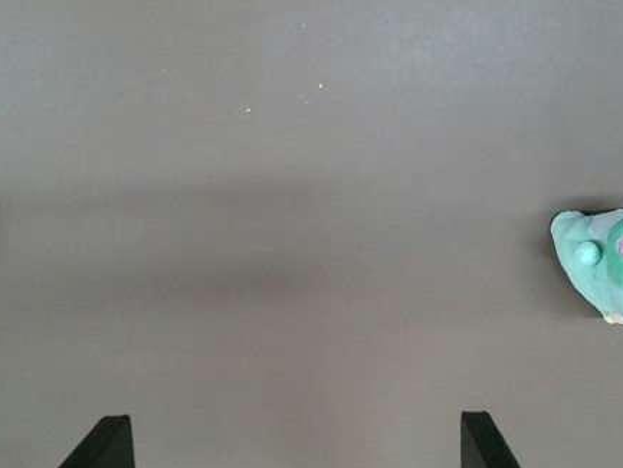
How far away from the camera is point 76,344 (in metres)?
0.673

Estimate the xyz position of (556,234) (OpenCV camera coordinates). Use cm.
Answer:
(25.8, 0.0, 57.5)

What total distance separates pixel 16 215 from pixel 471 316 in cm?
52.7

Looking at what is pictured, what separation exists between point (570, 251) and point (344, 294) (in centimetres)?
24.3

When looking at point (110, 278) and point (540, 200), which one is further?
point (110, 278)

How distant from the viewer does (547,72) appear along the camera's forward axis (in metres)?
0.559

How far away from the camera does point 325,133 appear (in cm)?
59.2

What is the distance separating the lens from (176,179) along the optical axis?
2.019 ft

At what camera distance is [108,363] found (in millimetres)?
675

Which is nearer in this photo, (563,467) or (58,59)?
(58,59)

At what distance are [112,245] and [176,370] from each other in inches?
6.52

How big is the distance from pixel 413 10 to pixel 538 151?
0.198 meters

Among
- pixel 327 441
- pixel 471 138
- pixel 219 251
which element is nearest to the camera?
pixel 471 138

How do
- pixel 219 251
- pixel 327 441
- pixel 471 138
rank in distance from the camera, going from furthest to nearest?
pixel 327 441
pixel 219 251
pixel 471 138

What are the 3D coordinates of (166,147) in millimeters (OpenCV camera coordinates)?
(-157, -94, 608)

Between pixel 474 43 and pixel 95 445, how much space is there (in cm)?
53.7

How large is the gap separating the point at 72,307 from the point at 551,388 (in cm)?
56.8

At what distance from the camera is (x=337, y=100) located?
58.3 cm

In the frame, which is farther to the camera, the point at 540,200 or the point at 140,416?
the point at 140,416

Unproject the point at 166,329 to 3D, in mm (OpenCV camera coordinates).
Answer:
(-169, 111, 659)

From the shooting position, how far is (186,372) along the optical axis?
26.39 inches

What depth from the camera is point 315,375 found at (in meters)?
0.659

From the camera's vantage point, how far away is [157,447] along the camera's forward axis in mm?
698
